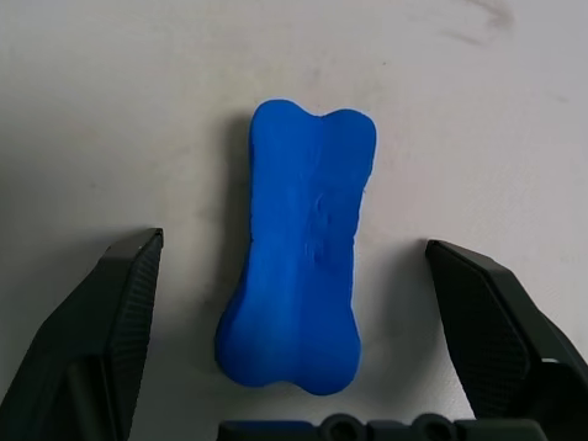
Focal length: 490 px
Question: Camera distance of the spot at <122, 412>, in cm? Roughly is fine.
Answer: Around 9 centimetres.

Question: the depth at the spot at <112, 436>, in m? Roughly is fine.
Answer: Close to 0.09 metres.

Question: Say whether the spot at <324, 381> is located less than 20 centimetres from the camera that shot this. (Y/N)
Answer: Y

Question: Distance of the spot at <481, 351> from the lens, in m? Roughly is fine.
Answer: 0.11 metres from the camera.

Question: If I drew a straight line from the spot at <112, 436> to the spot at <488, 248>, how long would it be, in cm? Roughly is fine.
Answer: About 12 centimetres apart.

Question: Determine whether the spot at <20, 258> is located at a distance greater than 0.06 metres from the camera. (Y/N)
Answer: Y

